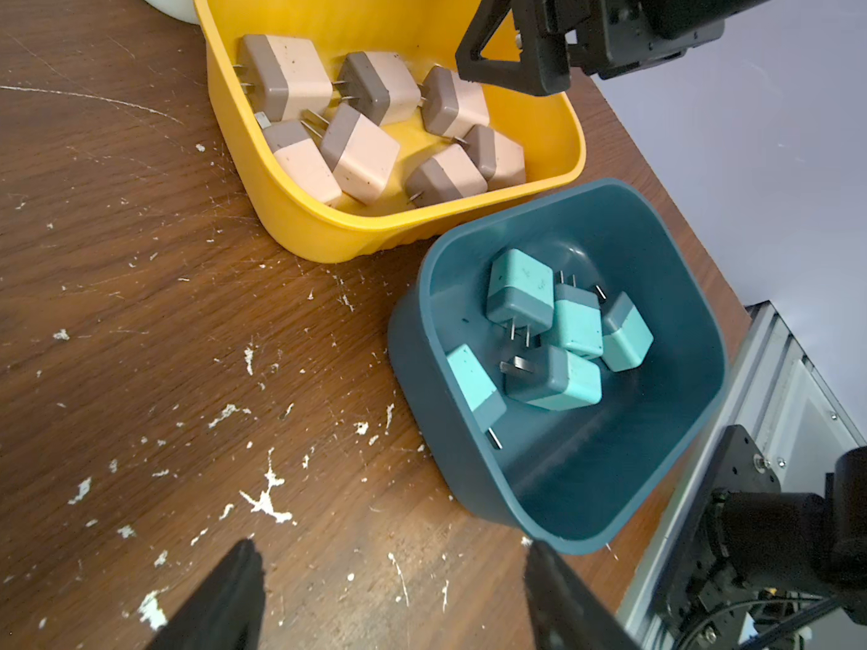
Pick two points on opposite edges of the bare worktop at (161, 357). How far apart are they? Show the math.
Physical size ≈ 30.0 cm
Opposite edges: (161, 13), (162, 609)
Apparent size = sqrt((162 - 161)^2 + (609 - 13)^2) = 596 px
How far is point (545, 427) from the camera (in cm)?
28.5
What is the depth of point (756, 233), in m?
0.475
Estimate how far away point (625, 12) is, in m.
0.173
